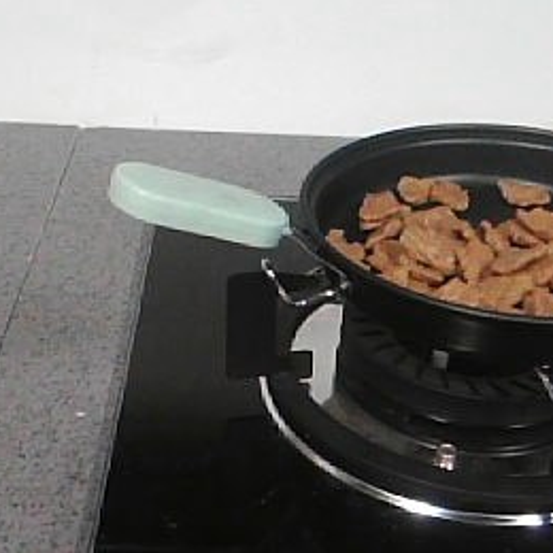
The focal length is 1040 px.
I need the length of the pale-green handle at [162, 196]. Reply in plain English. It's about 64 mm long.
